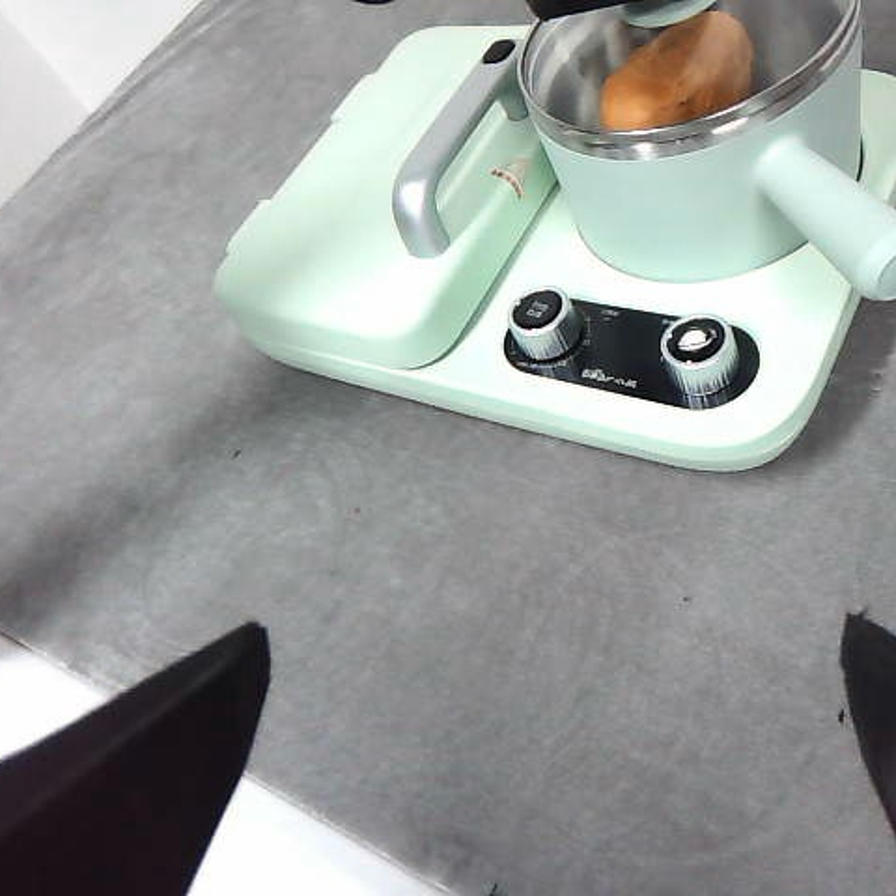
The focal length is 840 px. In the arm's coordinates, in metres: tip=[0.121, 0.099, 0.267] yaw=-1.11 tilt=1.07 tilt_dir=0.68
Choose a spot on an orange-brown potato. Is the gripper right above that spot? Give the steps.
Orange-brown potato: pixel (674, 77)
Where the gripper would land: below the image
Error right in the image ~ 0.018 m
Error up in the image ~ 0.317 m
Image right, in the arm's axes = (cos(yaw), sin(yaw)) = (cos(-1.11), sin(-1.11)) = (0.445, -0.896)
Image up, in the arm's axes = (-sin(yaw), cos(yaw)) = (0.896, 0.445)
Move = error right * image right + error up * image up = 0.018 * (0.445, -0.896) + 0.317 * (0.896, 0.445) = (0.292, 0.125) m
Target = tip + move = (0.121, 0.099) + (0.292, 0.125) = (0.413, 0.224) m
Distance to move = sqrt(0.292**2 + 0.125**2) = 0.318 m
Lined up (within 0.02 m)? 0.318 >= 0.02, so no
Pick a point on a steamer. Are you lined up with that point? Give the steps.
Steamer: pixel (689, 178)
Where the gripper would land: below the image
Error right in the image ~ 0.015 m
Error up in the image ~ 0.265 m
Image right, in the arm's axes = (cos(yaw), sin(yaw)) = (cos(-1.11), sin(-1.11)) = (0.445, -0.896)
Image up, in the arm's axes = (-sin(yaw), cos(yaw)) = (0.896, 0.445)
Move = error right * image right + error up * image up = 0.015 * (0.445, -0.896) + 0.265 * (0.896, 0.445) = (0.244, 0.104) m
Target = tip + move = (0.121, 0.099) + (0.244, 0.104) = (0.365, 0.203) m
Distance to move = sqrt(0.244**2 + 0.104**2) = 0.265 m
Lined up (within 0.02 m)? 0.265 >= 0.02, so no
